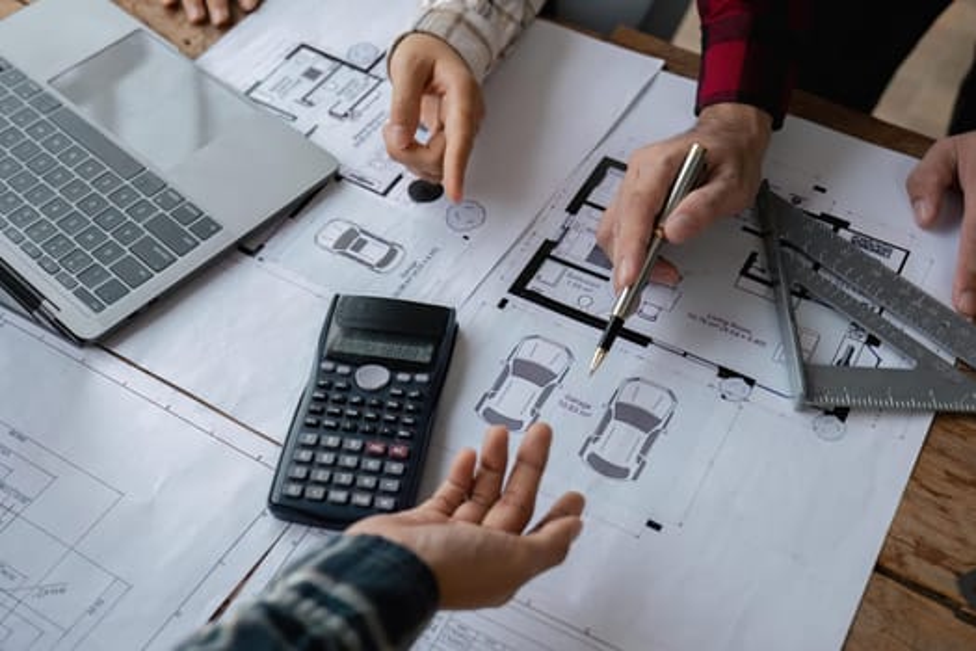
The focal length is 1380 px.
Estimate how far from the lens the calculator display screen at x=380, y=346 is.
[a] 76 centimetres
[b] 146 centimetres
[c] 39 centimetres
Answer: [a]
How wide does the hand have to open to take the black calculator at x=365, y=411?
[a] 5 centimetres
[b] 2 centimetres
[c] 7 centimetres
[d] 3 centimetres
Answer: [c]
Straight-line distance, the calculator display screen at x=380, y=346 to the black calculator at x=365, y=411?
Answer: 4 centimetres
